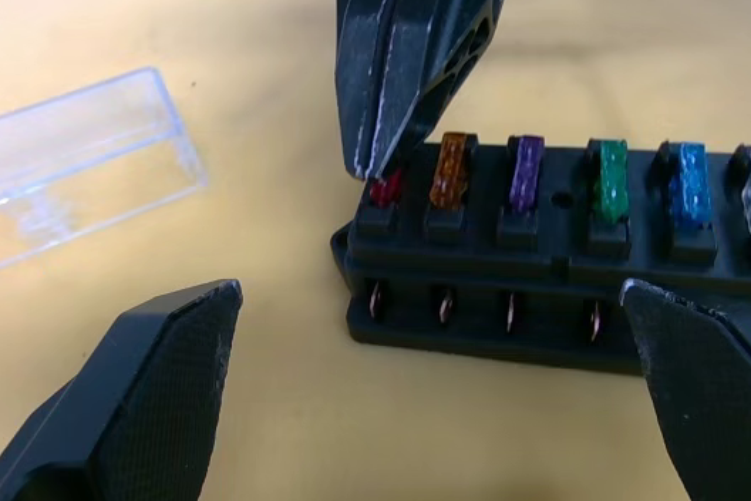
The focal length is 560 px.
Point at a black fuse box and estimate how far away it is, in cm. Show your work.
Pixel: (478, 279)
Edge pixels: (575, 366), (581, 148)
Span in the image = √((581 − 575)² + (366 − 148)²) = 218 px
Physical span ≈ 5.2 cm
Distance = focal length × physical span ÷ span in the image = 560 × 5.2 ÷ 218 = 13.4 cm
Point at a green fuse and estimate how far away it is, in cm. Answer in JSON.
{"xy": [610, 191], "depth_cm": 12.0}
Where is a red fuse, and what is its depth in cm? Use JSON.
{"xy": [450, 182], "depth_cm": 12.5}
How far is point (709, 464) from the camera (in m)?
0.074
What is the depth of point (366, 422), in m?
0.123
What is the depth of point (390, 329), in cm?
13.3
